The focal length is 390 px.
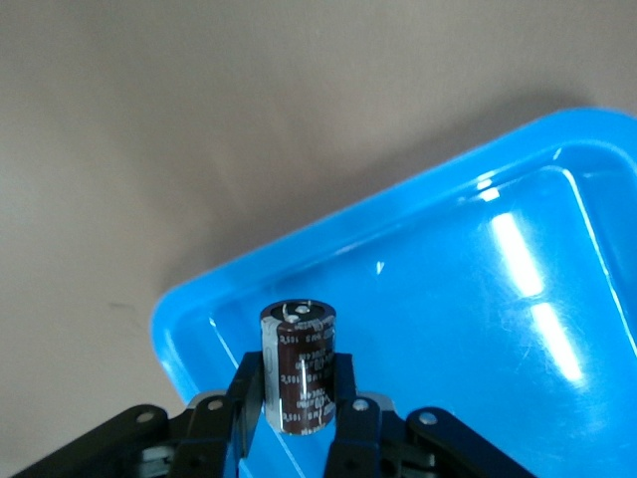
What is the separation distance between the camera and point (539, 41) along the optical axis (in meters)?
0.17

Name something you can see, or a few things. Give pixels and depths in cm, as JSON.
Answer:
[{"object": "electrolytic capacitor", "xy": [298, 366], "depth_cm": 14.3}, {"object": "tray", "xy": [418, 258], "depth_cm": 20.3}]

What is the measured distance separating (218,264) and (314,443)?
13.4 centimetres

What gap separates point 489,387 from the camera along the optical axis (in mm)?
215

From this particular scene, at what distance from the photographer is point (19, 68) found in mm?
222

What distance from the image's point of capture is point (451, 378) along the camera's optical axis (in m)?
0.22

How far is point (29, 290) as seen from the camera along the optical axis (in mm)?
268

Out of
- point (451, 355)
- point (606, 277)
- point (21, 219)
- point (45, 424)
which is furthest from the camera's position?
point (45, 424)

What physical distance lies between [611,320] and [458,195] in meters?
0.11

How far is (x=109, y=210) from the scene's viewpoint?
237 millimetres

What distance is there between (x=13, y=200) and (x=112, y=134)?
0.298 feet

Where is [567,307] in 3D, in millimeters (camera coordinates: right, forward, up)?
(125, 195, -33)

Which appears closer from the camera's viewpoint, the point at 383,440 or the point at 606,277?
the point at 383,440

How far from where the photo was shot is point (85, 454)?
9.4 cm

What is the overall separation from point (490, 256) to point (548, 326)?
0.162 ft

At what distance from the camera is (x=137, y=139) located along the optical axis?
0.22m

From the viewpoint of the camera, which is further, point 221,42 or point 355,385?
point 221,42

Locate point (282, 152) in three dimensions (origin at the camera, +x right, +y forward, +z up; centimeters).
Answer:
(-2.1, 20.6, 4.8)
